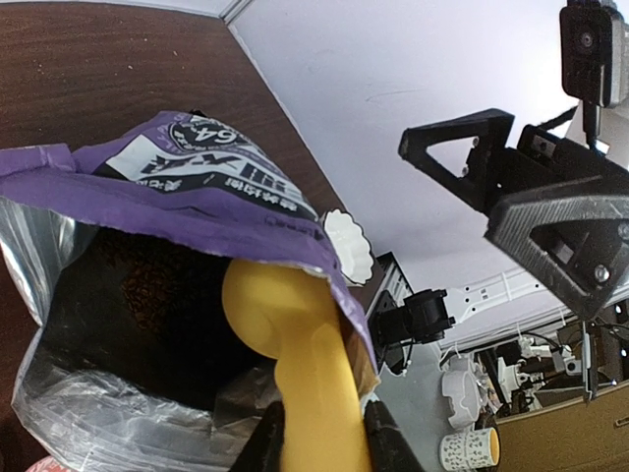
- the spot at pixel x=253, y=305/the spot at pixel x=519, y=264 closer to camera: spot at pixel x=519, y=264
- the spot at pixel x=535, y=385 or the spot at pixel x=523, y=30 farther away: spot at pixel x=535, y=385
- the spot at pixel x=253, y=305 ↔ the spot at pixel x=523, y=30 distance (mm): 685
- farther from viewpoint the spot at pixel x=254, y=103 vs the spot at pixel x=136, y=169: spot at pixel x=254, y=103
